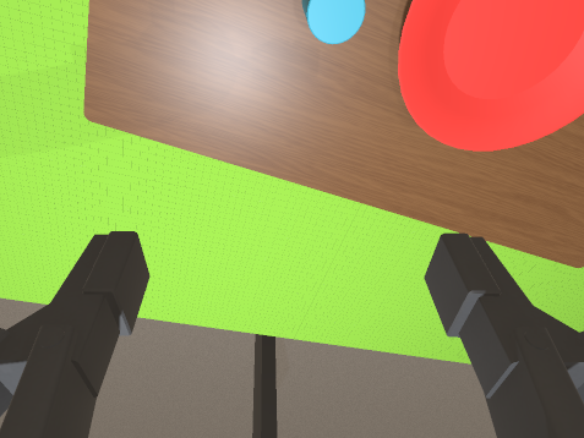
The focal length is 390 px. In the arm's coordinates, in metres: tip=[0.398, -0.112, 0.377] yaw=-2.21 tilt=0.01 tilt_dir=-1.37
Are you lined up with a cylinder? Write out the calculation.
Cylinder: pixel (333, 16)
Going straight down, the gripper lands at: (273, 18)
Error right in the image: about 0.041 m
Error up in the image: about 0.013 m
Image right, in the arm's axes = (cos(yaw), sin(yaw)) = (cos(-2.21), sin(-2.21)) = (-0.597, -0.803)
Image up, in the arm's axes = (-sin(yaw), cos(yaw)) = (0.803, -0.597)
Move = error right * image right + error up * image up = 0.041 * (-0.597, -0.803) + 0.013 * (0.803, -0.597) = (-0.014, -0.041) m
Goal = tip + move = (0.398, -0.112) + (-0.014, -0.041) = (0.384, -0.153) m
Distance to move = sqrt((-0.014)^2 + (-0.041)^2) = 0.043 m
Lined up (within 0.02 m)? 0.043 >= 0.02, so no
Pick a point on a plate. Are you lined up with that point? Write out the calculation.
Plate: pixel (494, 67)
Going straight down, the gripper lands at: (273, 18)
Error right in the image: about 0.200 m
Error up in the image: about -0.037 m
Image right, in the arm's axes = (cos(yaw), sin(yaw)) = (cos(-2.21), sin(-2.21)) = (-0.597, -0.803)
Image up, in the arm's axes = (-sin(yaw), cos(yaw)) = (0.803, -0.597)
Move = error right * image right + error up * image up = 0.200 * (-0.597, -0.803) + (-0.037) * (0.803, -0.597) = (-0.149, -0.139) m
Goal = tip + move = (0.398, -0.112) + (-0.149, -0.139) = (0.249, -0.251) m
Distance to move = sqrt((-0.149)^2 + (-0.139)^2) = 0.204 m
Lined up (within 0.02 m)? 0.204 >= 0.02, so no
